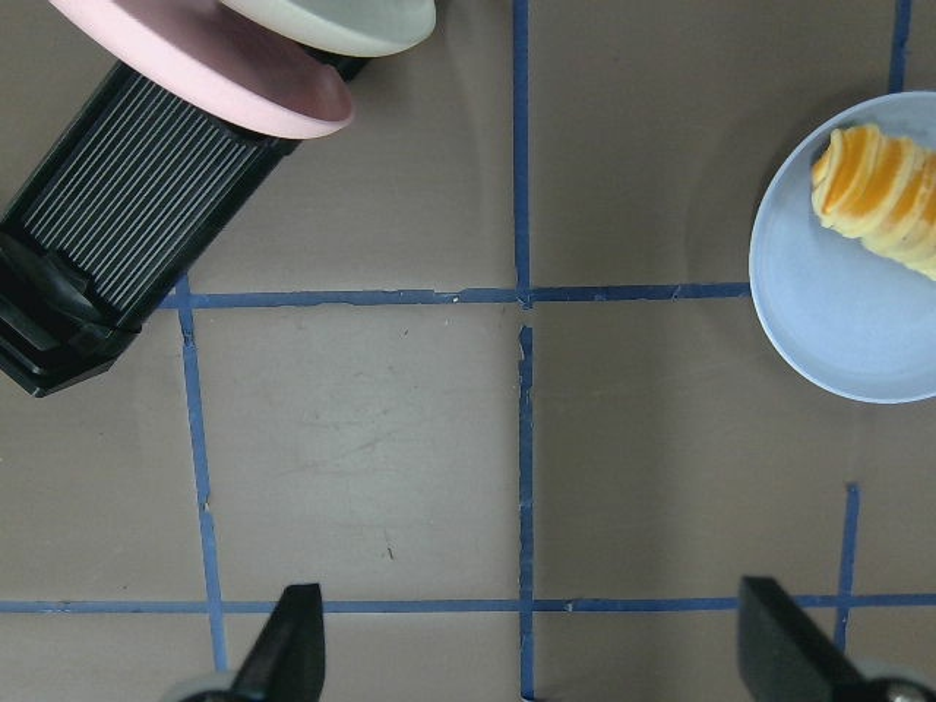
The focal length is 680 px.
**Question:** Please give the horizontal and the vertical move that line up the jaws with the bread. Answer in m. A rough figure will do. Return JSON. Use signs: + is right and down.
**Answer:** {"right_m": 0.23, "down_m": -0.12}

**Question:** gripper pushed 0.19 metres where it points... still short of the bread? Return JSON.
**Answer:** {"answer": true}

